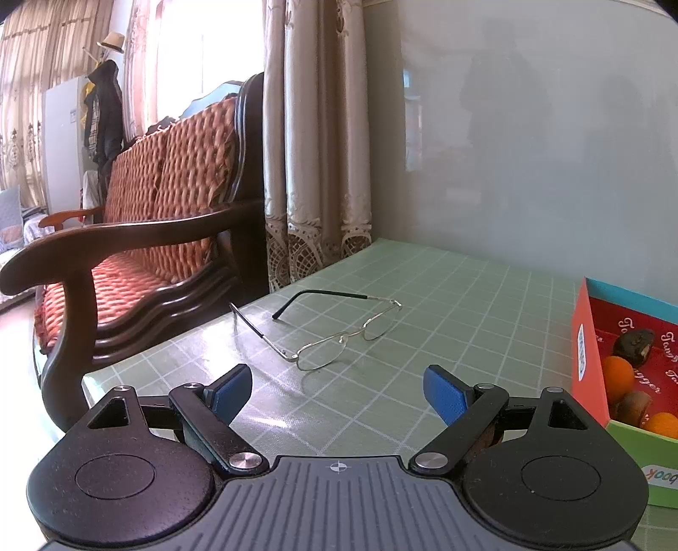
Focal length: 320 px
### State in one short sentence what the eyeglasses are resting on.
The eyeglasses are resting on the green table.

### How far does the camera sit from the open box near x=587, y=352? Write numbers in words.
Eighteen centimetres.

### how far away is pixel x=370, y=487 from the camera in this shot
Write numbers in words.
Five centimetres.

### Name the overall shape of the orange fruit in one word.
Round

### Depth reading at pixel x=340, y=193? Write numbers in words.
Fifty-nine centimetres.

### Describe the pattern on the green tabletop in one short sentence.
The tabletop has a grid of pale lines that looks like tiles.

